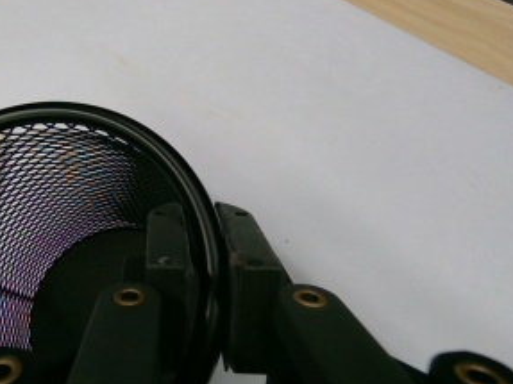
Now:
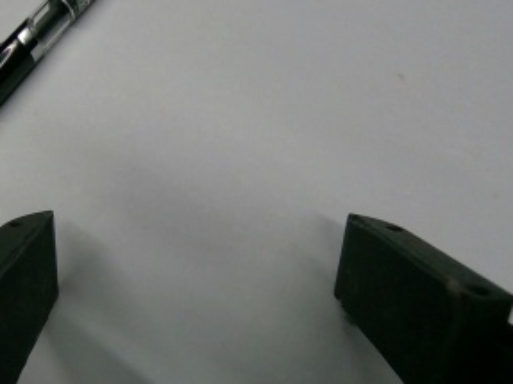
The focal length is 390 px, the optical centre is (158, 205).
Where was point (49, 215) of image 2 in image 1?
on the gripper
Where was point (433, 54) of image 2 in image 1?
out of view
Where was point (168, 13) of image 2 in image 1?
out of view
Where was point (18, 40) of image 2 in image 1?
out of view
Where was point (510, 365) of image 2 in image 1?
on the gripper
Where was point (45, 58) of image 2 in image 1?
out of view
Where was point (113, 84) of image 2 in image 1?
out of view
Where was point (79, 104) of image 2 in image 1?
out of view
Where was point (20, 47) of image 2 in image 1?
out of view
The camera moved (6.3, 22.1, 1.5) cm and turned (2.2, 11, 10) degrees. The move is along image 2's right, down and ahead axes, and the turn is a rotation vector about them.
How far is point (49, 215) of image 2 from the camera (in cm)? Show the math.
In image 1: it moves with the camera, so can't triangulate
Depth ≈ 8.6 cm
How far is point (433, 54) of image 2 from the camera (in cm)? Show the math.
In image 1: out of view, so can't triangulate
Depth ≈ 14.1 cm
